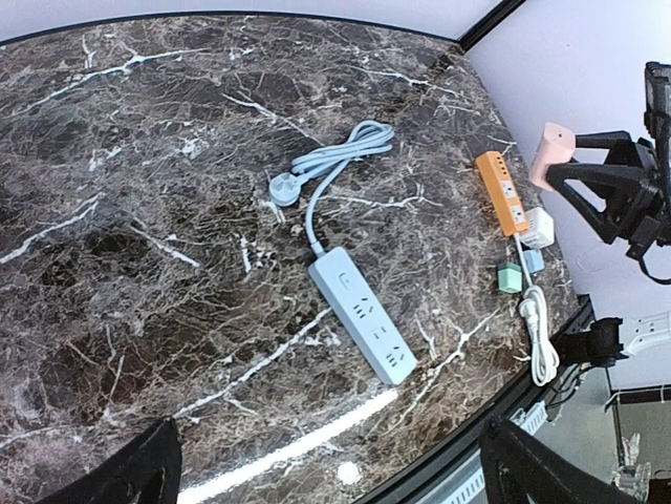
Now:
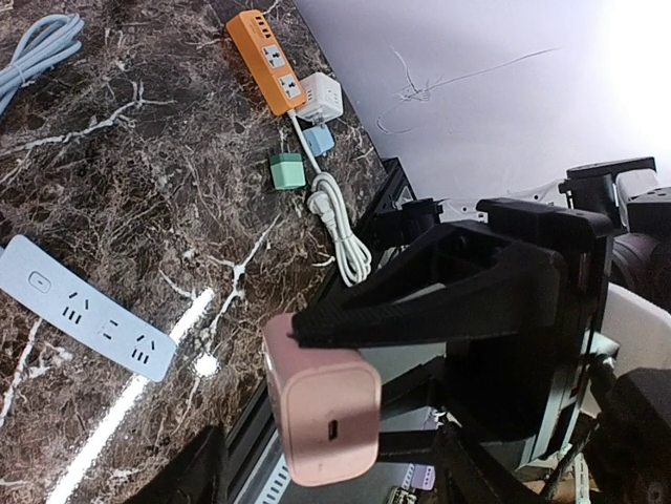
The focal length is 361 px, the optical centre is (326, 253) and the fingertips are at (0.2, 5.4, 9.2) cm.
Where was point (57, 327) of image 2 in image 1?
[339, 318]
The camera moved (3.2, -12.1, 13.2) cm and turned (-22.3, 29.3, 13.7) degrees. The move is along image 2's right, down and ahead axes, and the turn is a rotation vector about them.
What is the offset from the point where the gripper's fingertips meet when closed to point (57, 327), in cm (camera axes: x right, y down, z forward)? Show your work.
Same point in image 1: (339, 318)
Lens distortion: too large to triangulate
Depth by eye: about 21.9 cm
Right of the camera: about -20.7 cm
Down from the camera: about 5.6 cm
Offset = (right, down, depth) - fingertips = (-20.7, 5.6, 21.9) - (0.2, 5.4, 9.2) = (-20.9, 0.2, 12.7) cm
Between the fingers? no
